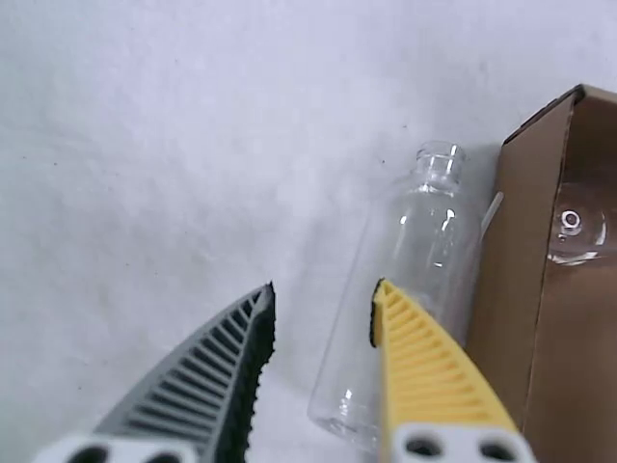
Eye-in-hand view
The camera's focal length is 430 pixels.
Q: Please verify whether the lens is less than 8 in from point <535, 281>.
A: Yes.
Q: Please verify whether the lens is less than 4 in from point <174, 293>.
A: No.
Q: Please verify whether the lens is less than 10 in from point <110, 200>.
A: Yes.
